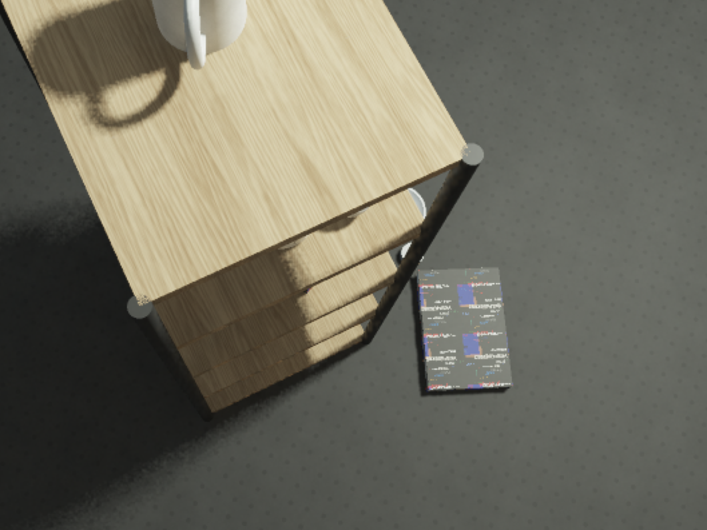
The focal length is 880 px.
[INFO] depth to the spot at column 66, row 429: 1.23 m
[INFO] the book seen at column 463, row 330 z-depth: 1.30 m
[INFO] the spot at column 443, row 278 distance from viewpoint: 1.32 m
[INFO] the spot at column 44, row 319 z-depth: 1.27 m
